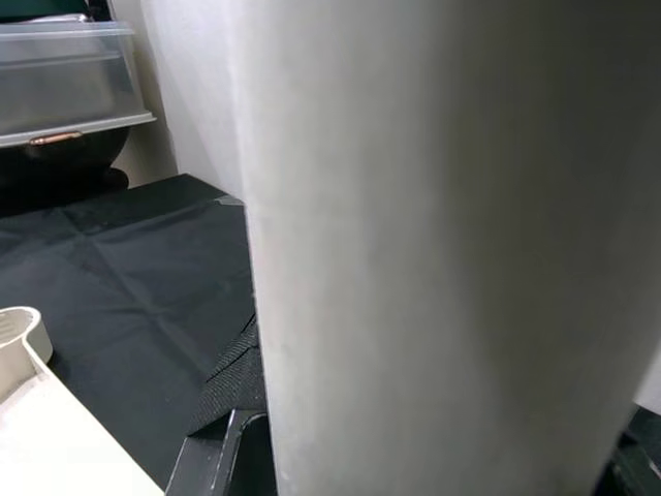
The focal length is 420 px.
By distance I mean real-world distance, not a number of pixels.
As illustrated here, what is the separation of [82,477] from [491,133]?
10.68 inches

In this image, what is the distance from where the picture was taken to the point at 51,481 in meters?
0.222

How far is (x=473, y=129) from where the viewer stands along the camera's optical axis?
0.038 meters

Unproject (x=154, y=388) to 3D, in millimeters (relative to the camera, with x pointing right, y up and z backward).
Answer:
(-124, -102, -290)

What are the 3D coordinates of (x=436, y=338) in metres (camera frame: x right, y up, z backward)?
(0.012, -0.011, -0.047)

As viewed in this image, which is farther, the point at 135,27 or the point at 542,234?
the point at 135,27

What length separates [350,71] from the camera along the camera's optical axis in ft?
0.125

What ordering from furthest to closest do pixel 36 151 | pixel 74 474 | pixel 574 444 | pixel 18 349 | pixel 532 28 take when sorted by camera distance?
pixel 36 151, pixel 18 349, pixel 74 474, pixel 574 444, pixel 532 28

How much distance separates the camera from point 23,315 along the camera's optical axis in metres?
0.322

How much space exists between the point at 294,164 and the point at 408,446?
38 mm

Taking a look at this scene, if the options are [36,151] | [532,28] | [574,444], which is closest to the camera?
[532,28]

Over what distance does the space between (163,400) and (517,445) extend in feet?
0.906

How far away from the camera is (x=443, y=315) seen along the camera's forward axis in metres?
0.046

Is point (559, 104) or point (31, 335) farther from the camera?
point (31, 335)

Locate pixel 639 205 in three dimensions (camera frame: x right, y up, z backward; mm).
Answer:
(31, 4, -43)

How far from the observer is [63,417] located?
256 mm

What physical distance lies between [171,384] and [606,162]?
0.307 meters

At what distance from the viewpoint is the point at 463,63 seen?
0.036 metres

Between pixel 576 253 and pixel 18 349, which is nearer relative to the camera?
pixel 576 253

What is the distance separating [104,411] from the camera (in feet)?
0.900

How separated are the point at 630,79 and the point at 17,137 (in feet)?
2.566

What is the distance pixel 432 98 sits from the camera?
0.038 meters

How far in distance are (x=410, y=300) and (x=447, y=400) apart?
1.5 cm
